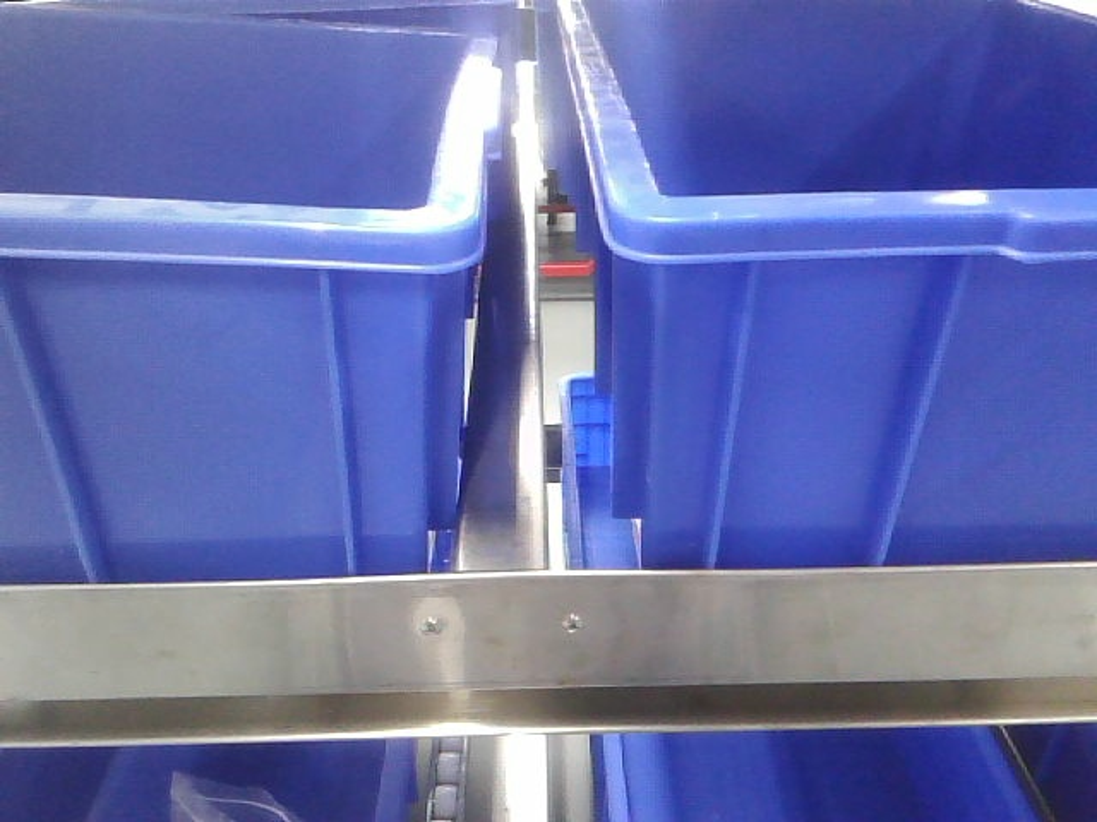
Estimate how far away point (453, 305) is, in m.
0.314
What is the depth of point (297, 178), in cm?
58.3
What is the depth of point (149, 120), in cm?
55.9
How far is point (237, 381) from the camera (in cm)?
29.6
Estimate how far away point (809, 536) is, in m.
0.339
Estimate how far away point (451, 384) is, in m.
0.331
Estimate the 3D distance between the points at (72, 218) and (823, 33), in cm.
59.4
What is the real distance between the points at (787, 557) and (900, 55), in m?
0.507
